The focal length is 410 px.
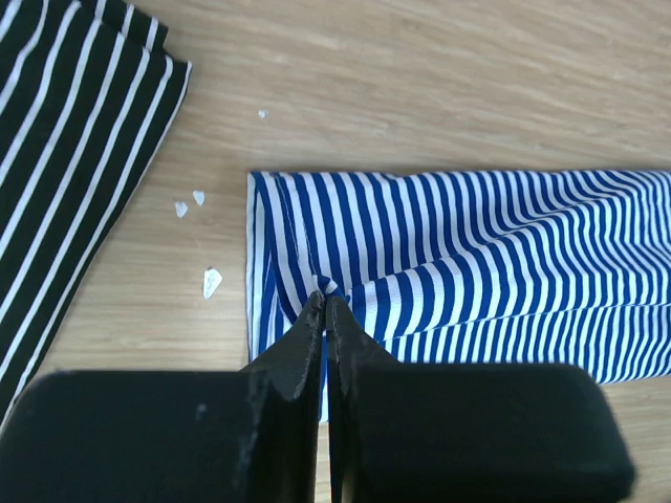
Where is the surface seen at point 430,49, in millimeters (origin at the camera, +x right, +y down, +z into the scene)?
(50, -109, 218)

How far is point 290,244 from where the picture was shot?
204 mm

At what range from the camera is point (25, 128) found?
0.155 metres

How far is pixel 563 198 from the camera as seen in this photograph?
26.4cm

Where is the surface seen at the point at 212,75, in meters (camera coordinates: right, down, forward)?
(-0.058, -0.083, 0.190)

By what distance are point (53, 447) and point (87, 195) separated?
165 mm

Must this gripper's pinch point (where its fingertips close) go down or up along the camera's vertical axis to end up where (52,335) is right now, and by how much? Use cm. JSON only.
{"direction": "down", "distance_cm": 2.0}

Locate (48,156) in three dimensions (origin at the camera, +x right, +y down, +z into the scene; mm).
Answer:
(-113, -38, 160)

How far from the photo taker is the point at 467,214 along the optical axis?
0.786 feet

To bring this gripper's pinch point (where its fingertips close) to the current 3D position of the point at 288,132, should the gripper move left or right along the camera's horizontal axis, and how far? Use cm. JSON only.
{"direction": "left", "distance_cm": 2.1}

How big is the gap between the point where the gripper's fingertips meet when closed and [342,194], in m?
0.079

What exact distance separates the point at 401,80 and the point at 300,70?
2.15 inches

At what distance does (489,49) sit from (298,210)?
0.141 m

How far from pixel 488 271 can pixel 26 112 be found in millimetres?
225

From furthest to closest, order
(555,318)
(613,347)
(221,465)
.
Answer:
(613,347) → (555,318) → (221,465)

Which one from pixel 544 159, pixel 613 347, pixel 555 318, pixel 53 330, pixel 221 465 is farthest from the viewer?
pixel 613 347

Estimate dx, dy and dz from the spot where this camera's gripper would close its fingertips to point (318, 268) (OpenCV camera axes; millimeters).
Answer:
(-6, -11, 62)

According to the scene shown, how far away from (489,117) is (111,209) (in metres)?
0.205

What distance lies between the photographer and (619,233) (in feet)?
0.904

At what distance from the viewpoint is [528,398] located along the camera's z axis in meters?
0.033

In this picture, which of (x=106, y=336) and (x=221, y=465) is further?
(x=106, y=336)

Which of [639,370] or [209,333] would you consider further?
[639,370]

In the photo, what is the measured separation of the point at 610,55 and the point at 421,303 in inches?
7.90

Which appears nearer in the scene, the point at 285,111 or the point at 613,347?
the point at 285,111

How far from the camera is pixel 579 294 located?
0.841ft

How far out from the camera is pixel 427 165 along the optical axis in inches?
9.28

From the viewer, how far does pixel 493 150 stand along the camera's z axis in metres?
0.246
